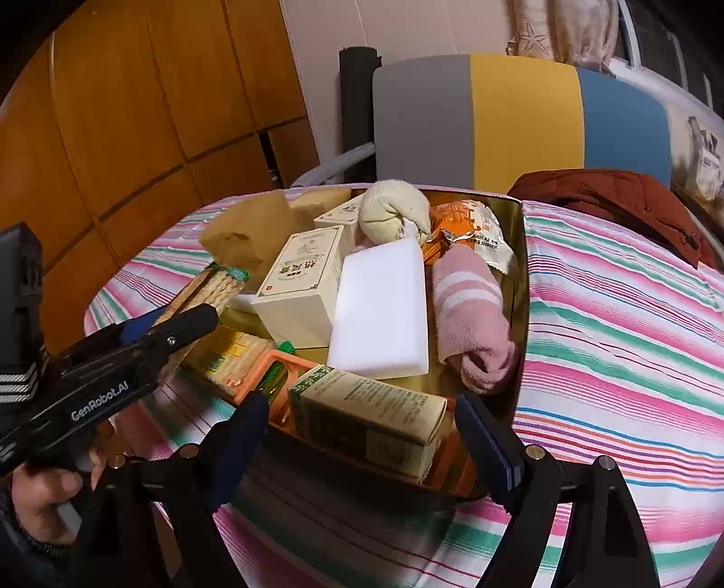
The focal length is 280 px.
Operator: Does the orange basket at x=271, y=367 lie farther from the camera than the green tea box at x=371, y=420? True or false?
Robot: true
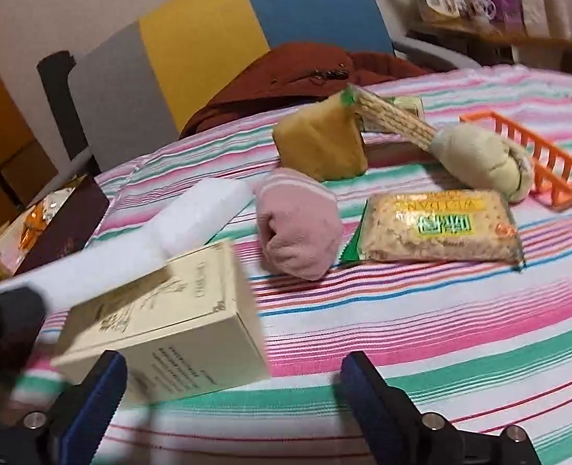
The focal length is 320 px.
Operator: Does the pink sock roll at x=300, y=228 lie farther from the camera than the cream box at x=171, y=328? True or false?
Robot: true
